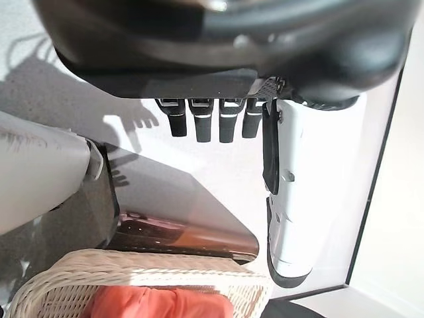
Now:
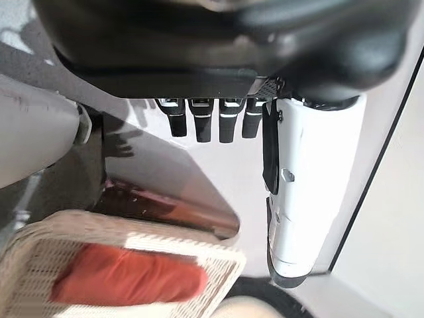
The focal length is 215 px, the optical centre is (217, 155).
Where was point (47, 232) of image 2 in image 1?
[61, 280]
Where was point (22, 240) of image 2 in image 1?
[35, 291]
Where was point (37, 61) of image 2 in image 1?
[35, 100]
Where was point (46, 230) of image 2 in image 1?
[60, 277]
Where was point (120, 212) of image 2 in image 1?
[136, 247]
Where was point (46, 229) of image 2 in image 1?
[60, 276]
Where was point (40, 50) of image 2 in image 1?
[38, 88]
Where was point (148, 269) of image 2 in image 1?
[170, 306]
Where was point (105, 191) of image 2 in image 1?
[120, 225]
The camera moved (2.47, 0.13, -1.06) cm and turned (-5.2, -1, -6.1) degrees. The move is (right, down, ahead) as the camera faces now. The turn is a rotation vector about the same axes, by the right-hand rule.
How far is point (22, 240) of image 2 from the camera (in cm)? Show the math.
Match in image 1: (35, 291)
Lens distortion: small
With the camera's turn undone = (35, 291) rotated by (5.2, 1, 6.1) degrees = (38, 245)
Shift in x = 38 - 22 = 16 px
Pixels from centre = 38 - 217 = -179 px
Depth = (focal length * move right - pixels from centre * move ahead) / shift = (215 * 2.47 - (-179) * (-1.06)) / 16 = (531.05 - 189.74) / 16 = 341.31 / 16 = 21.3 cm
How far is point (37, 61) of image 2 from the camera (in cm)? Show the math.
Match in image 1: (35, 100)
Lens distortion: small
With the camera's turn undone = (35, 100) rotated by (5.2, 1, 6.1) degrees = (44, 60)
Shift in x = 44 - 37 = 7 px, too small to triangulate
Estimated depth ≈ 50.9 cm
